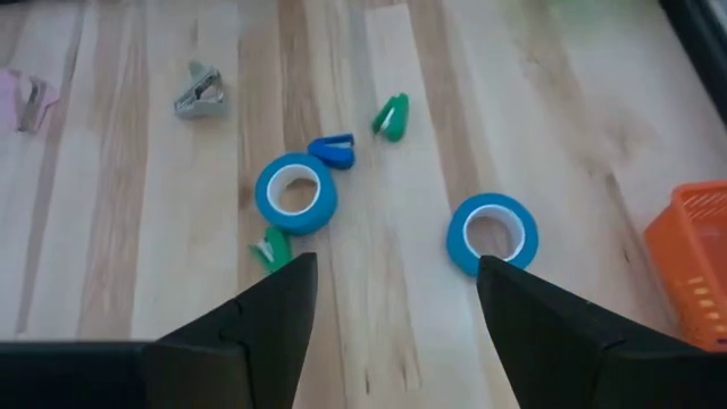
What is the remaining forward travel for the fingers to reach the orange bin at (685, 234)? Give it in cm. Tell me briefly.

Around 10.3 centimetres forward.

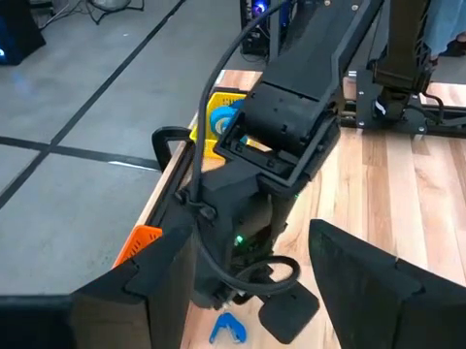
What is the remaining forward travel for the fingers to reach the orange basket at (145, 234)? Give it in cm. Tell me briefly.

Around 30.9 centimetres forward.

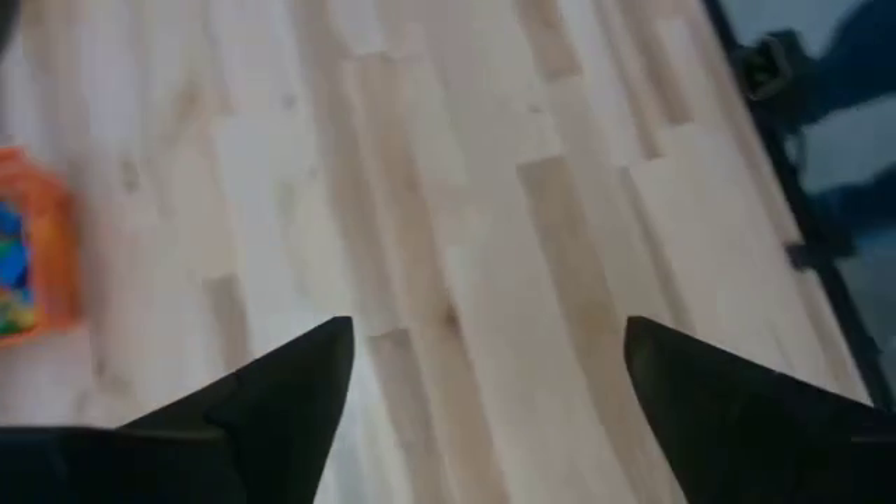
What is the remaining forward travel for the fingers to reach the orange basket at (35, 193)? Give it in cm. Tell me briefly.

Around 25.3 centimetres forward.

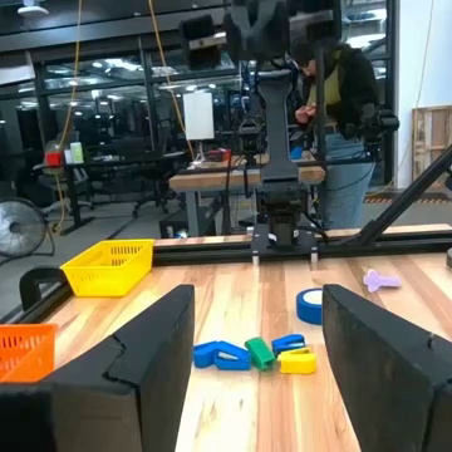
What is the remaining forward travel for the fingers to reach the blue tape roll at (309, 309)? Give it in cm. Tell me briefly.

Around 36.4 centimetres forward.

